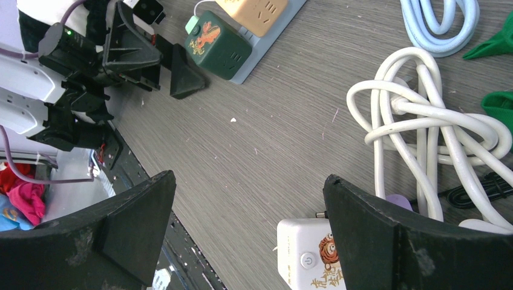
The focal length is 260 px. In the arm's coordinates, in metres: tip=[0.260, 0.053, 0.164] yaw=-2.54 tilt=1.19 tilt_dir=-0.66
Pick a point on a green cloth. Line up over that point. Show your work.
Green cloth: pixel (497, 45)
Spot straight below the gripper: (339, 191)
Gap right in the picture ≈ 0.136 m
Gap up in the picture ≈ 0.102 m
Picture right, in the arm's axes = (cos(yaw), sin(yaw)) = (cos(-2.54), sin(-2.54)) = (-0.824, -0.566)
Picture up, in the arm's axes = (-sin(yaw), cos(yaw)) = (0.566, -0.824)
Move = gap right · picture right + gap up · picture up = 0.136 · (-0.824, -0.566) + 0.102 · (0.566, -0.824) = (-0.054, -0.161) m
Target = tip + move = (0.260, 0.053) + (-0.054, -0.161) = (0.206, -0.108) m
Length of the move = √((-0.054)² + (-0.161)²) = 0.170 m
Lined up already (within 0.02 m)? 0.170 ≥ 0.02, so no
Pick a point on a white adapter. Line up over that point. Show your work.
White adapter: pixel (308, 262)
Spot straight below the gripper: (339, 191)
Gap right in the picture ≈ -0.006 m
Gap up in the picture ≈ -0.060 m
Picture right, in the arm's axes = (cos(yaw), sin(yaw)) = (cos(-2.54), sin(-2.54)) = (-0.824, -0.566)
Picture up, in the arm's axes = (-sin(yaw), cos(yaw)) = (0.566, -0.824)
Move = gap right · picture right + gap up · picture up = -0.006 · (-0.824, -0.566) + (-0.060) · (0.566, -0.824) = (-0.029, 0.053) m
Target = tip + move = (0.260, 0.053) + (-0.029, 0.053) = (0.231, 0.106) m
Length of the move = √((-0.029)² + 0.053²) = 0.060 m
Lined up already (within 0.02 m)? 0.060 ≥ 0.02, so no
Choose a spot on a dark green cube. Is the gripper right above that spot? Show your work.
Dark green cube: pixel (218, 48)
Spot straight below the gripper: (339, 191)
Gap right in the picture ≈ -0.106 m
Gap up in the picture ≈ 0.166 m
Picture right, in the arm's axes = (cos(yaw), sin(yaw)) = (cos(-2.54), sin(-2.54)) = (-0.824, -0.566)
Picture up, in the arm's axes = (-sin(yaw), cos(yaw)) = (0.566, -0.824)
Move = gap right · picture right + gap up · picture up = -0.106 · (-0.824, -0.566) + 0.166 · (0.566, -0.824) = (0.181, -0.077) m
Target = tip + move = (0.260, 0.053) + (0.181, -0.077) = (0.441, -0.024) m
Length of the move = √(0.181² + (-0.077)²) = 0.197 m
Lined up (within 0.02 m)? 0.197 ≥ 0.02, so no
